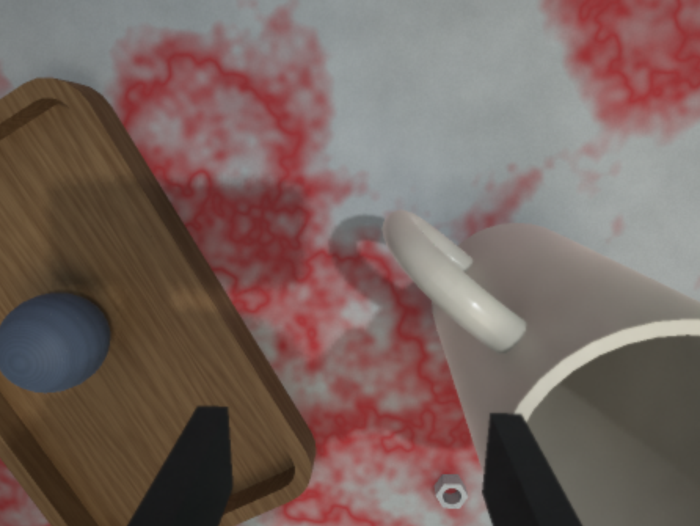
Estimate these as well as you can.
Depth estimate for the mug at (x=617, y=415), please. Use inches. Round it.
6
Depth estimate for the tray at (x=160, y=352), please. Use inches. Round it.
8
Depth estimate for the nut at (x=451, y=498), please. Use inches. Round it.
9
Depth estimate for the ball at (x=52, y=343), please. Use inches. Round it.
7
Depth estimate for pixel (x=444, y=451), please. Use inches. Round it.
9
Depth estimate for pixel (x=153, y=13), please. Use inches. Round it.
7
